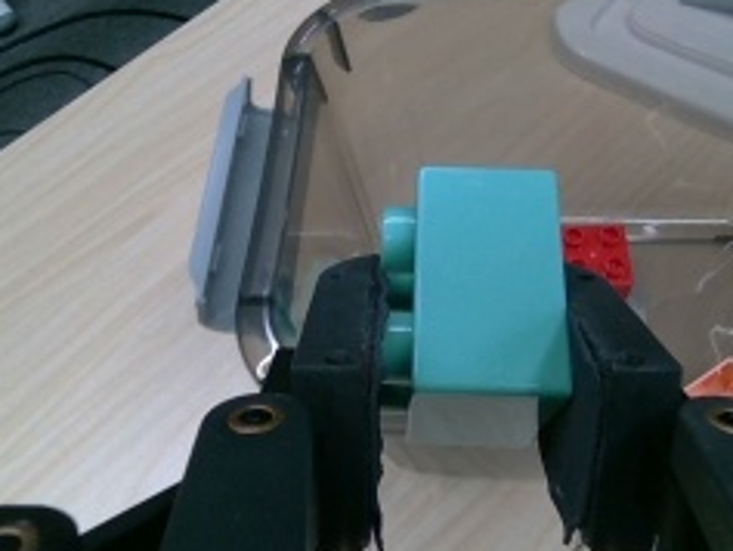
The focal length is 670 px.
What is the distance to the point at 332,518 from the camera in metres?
0.080

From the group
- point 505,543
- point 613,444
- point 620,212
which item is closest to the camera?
point 613,444

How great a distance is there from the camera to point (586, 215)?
33.4 centimetres

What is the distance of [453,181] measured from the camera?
10.7cm

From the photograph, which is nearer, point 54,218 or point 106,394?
point 106,394

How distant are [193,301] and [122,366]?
0.046 metres

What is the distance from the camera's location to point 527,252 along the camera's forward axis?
9.7 centimetres

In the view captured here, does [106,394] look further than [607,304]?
Yes

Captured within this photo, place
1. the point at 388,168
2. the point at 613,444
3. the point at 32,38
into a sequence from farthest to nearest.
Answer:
1. the point at 32,38
2. the point at 388,168
3. the point at 613,444

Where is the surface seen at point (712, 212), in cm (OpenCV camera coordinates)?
(17.0, -3.1, 32.1)

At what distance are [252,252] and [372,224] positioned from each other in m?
0.124

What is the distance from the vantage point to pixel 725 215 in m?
0.320

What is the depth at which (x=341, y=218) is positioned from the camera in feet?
0.871

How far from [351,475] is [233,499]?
0.066 feet

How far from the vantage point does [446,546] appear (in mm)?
267

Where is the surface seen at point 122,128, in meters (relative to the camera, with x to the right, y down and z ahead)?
(-0.147, -0.088, 0.413)

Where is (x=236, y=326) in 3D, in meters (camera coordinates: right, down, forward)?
(-0.035, 0.014, 0.184)

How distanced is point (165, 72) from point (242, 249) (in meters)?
0.269

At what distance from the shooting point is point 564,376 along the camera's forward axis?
0.088m

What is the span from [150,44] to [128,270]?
1194 millimetres

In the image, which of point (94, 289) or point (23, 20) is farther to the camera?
point (23, 20)

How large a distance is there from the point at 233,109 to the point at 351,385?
0.176 m

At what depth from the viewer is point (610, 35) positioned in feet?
0.805
